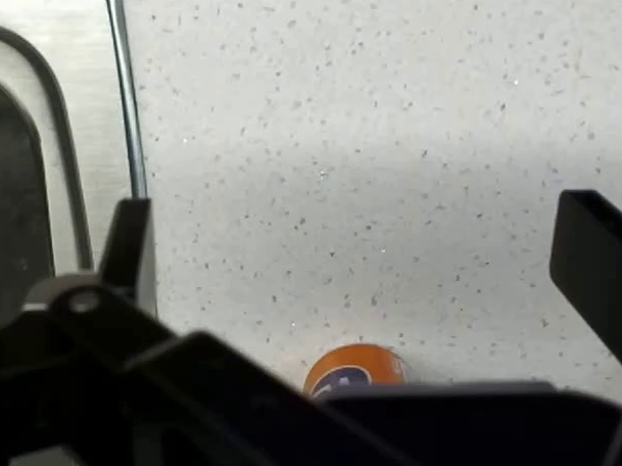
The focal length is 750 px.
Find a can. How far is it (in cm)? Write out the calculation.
Location: (360, 365)
Edge pixels: (306, 373), (402, 360)
Apparent size = √((402 - 306)² + (373 - 360)²) = 97 px
True size ≈ 4.8 cm
Distance = focal length × true size / apparent size = 750 × 4.8 / 97 = 37.1 cm
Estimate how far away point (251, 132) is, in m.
0.36
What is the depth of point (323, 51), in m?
0.35
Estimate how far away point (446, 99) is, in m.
0.35
